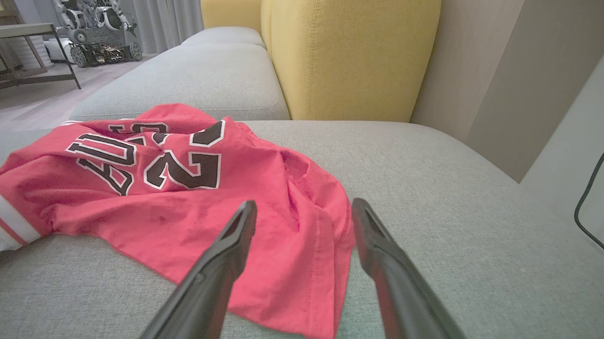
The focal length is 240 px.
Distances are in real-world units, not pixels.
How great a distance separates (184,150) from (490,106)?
1.812 ft

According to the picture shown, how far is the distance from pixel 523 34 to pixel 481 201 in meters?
0.343

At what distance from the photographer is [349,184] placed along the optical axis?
276mm

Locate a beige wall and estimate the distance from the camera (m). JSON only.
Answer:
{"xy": [488, 68], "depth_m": 0.447}

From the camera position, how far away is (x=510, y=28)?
1.315ft

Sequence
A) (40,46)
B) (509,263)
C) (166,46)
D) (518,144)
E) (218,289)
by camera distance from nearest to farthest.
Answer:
(218,289) → (509,263) → (518,144) → (40,46) → (166,46)

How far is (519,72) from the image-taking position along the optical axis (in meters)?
0.440

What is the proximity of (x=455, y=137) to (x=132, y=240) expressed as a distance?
599mm

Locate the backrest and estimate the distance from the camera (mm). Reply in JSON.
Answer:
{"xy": [353, 54], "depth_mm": 521}

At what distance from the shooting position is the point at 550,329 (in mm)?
156

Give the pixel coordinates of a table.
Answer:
(21, 30)

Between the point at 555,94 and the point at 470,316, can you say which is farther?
the point at 555,94

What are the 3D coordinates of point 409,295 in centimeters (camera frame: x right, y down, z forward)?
(2.9, 3.4, 6.1)

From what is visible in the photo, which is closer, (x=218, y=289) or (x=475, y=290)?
(x=218, y=289)

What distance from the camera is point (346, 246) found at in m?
0.197

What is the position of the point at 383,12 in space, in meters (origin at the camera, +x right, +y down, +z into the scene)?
(0.162, -0.311, 0.488)

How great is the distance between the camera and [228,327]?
0.147 m

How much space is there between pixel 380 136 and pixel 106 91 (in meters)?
0.707

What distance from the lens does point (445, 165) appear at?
13.16 inches

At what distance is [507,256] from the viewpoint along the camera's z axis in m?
0.208
